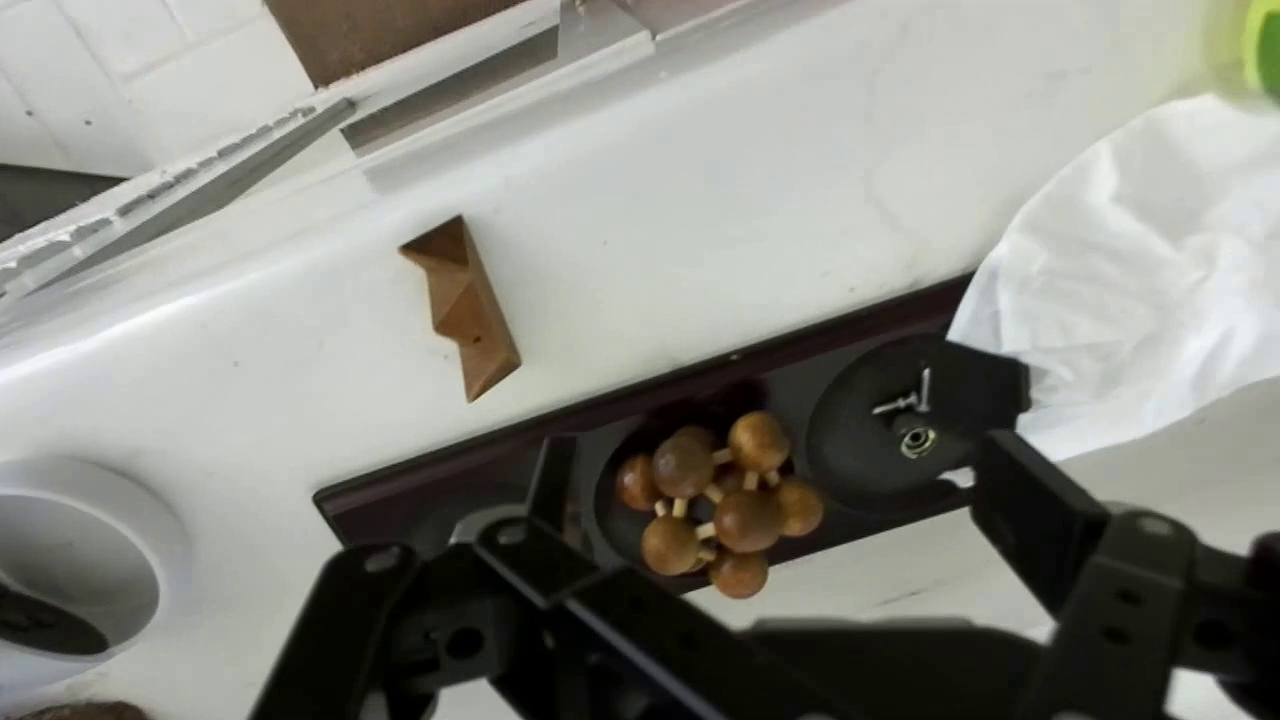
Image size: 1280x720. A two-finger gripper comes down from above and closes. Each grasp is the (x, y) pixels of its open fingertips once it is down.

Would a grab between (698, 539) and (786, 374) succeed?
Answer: Yes

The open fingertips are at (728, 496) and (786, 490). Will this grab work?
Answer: No

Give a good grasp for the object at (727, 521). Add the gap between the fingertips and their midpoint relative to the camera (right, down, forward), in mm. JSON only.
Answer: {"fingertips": [[624, 464], [839, 469]], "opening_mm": 87, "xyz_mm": [36, 40, 288]}

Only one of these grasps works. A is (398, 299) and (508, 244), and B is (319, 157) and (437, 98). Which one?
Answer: A

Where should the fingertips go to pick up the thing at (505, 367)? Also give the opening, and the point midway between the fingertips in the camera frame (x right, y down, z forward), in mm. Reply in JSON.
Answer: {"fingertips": [[412, 320], [522, 287]], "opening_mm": 43, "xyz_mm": [-65, -22, 272]}

